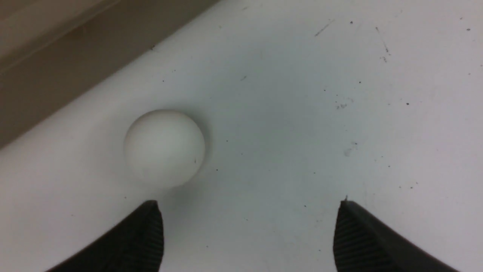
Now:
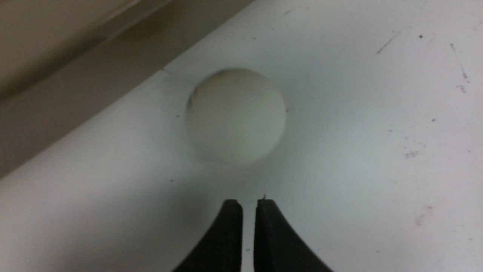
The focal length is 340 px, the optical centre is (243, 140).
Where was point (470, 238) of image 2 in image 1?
[387, 165]
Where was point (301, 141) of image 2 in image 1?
[256, 99]
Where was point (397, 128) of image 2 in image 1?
[331, 88]
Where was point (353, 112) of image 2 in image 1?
[296, 78]
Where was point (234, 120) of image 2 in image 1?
[205, 86]
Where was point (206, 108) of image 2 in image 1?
[184, 78]
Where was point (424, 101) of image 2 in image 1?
[352, 69]
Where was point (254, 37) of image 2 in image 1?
[220, 28]
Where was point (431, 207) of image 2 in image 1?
[355, 143]
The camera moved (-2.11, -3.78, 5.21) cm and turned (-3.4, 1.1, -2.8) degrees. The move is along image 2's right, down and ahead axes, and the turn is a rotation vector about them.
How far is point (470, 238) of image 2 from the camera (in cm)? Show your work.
In image 1: (387, 165)
Lens distortion: small
Without the rotation = (387, 165) rotated by (3.4, -1.1, 2.8) degrees = (378, 151)
Parallax in x = 378 − 470 = -92 px
Pixels from centre = 378 − 243 = 135 px
Depth = (focal length × move right − pixels from centre × move ahead) ÷ parallax = (340 × (-2.11) − 135 × 5.21) ÷ (-92) = (-717.4 − 703.35) ÷ (-92) = -1420.75 ÷ (-92) = 15.4 cm
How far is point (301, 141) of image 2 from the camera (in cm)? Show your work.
In image 1: (256, 99)
Lens distortion: small
Without the rotation = (256, 99) rotated by (3.4, -1.1, 2.8) degrees = (252, 79)
Parallax in y = 79 − 141 = -62 px
Pixels from centre = 79 − 140 = -61 px
Depth = (focal length × move down − pixels from centre × move ahead) ÷ parallax = (340 × (-3.78) − (-61) × 5.21) ÷ (-62) = (-1285.2 − (-317.81)) ÷ (-62) = -967.39 ÷ (-62) = 15.6 cm
